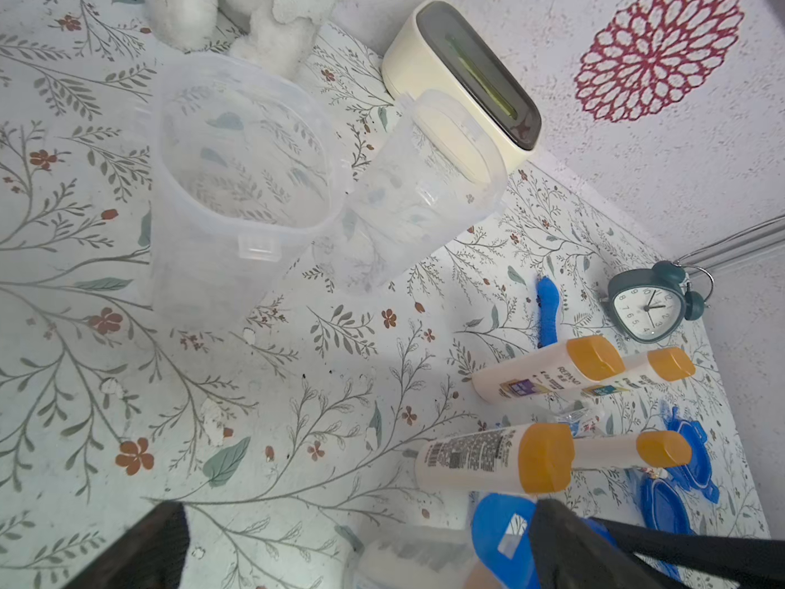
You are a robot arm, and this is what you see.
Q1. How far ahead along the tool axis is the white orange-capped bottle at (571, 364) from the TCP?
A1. approximately 0.176 metres

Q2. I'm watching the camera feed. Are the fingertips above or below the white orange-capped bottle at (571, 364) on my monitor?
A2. below

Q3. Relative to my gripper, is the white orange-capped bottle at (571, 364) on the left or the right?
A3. right

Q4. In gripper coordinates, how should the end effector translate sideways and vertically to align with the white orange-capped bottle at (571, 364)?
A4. 0.156 metres to the right, 0.079 metres down

